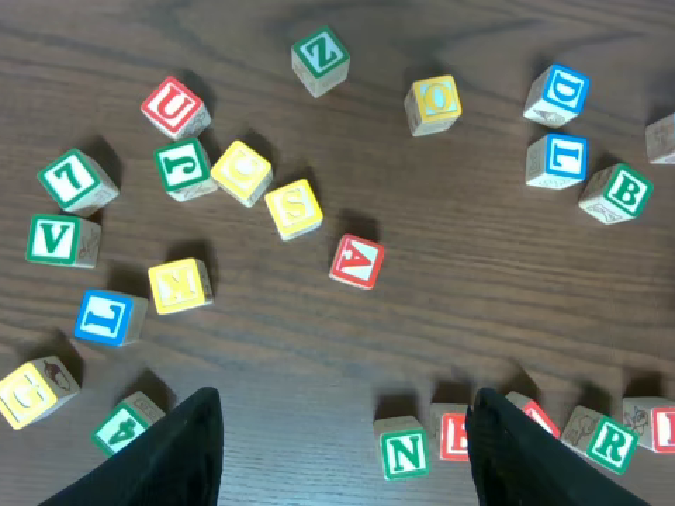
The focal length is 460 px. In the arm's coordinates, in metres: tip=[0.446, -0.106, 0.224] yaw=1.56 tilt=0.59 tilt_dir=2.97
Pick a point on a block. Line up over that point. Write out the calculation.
Block: at (321, 58)
Where the gripper would land: (304, 342)
Offset right in the image ≈ 0.006 m
Offset up in the image ≈ 0.191 m
Image right, in the arm's axes = (cos(yaw), sin(yaw)) = (cos(1.56), sin(1.56)) = (0.011, 1.000)
Image up, in the arm's axes = (-sin(yaw), cos(yaw)) = (-1.000, 0.011)
Move = offset right × image right + offset up × image up = 0.006 × (0.011, 1.000) + 0.191 × (-1.000, 0.011) = (-0.191, 0.008) m
Goal = tip + move = (0.446, -0.106) + (-0.191, 0.008) = (0.255, -0.098) m
Distance to move = √((-0.191)² + 0.008²) = 0.191 m
Already lined up (within 0.02 m)? 0.191 ≥ 0.02, so no
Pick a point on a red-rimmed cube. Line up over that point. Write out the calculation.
Red-rimmed cube: at (356, 260)
Where the gripper would land: (304, 342)
Offset right in the image ≈ 0.031 m
Offset up in the image ≈ 0.054 m
Image right, in the arm's axes = (cos(yaw), sin(yaw)) = (cos(1.56), sin(1.56)) = (0.011, 1.000)
Image up, in the arm's axes = (-sin(yaw), cos(yaw)) = (-1.000, 0.011)
Move = offset right × image right + offset up × image up = 0.031 × (0.011, 1.000) + 0.054 × (-1.000, 0.011) = (-0.054, 0.032) m
Goal = tip + move = (0.446, -0.106) + (-0.054, 0.032) = (0.392, -0.074) m
Distance to move = √((-0.054)² + 0.032²) = 0.063 m
Already lined up (within 0.02 m)? 0.063 ≥ 0.02, so no
